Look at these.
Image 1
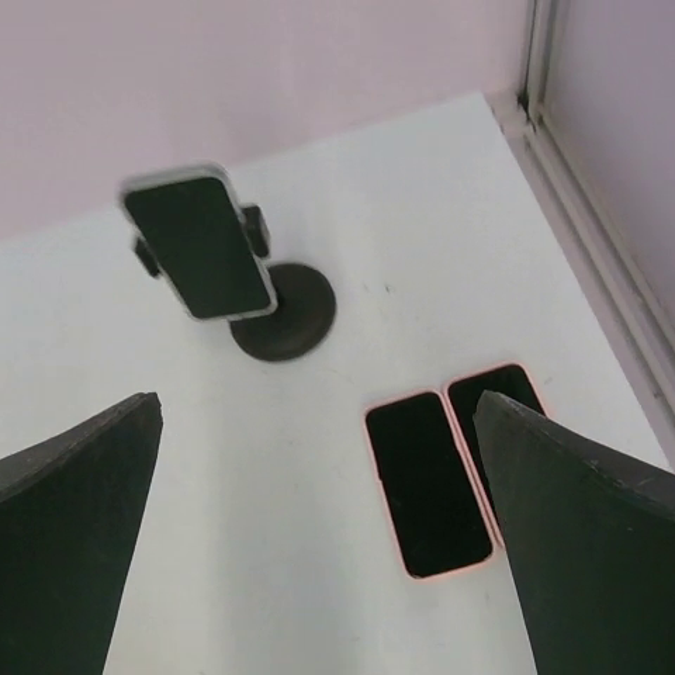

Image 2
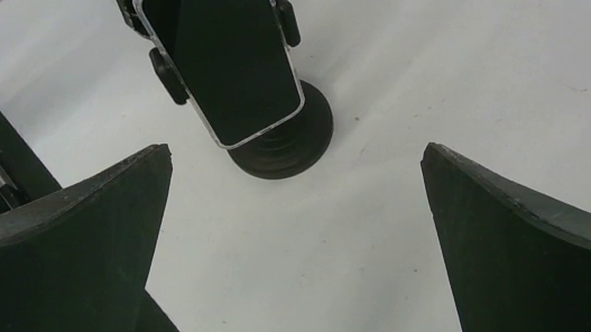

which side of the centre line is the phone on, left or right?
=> left
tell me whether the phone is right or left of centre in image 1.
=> right
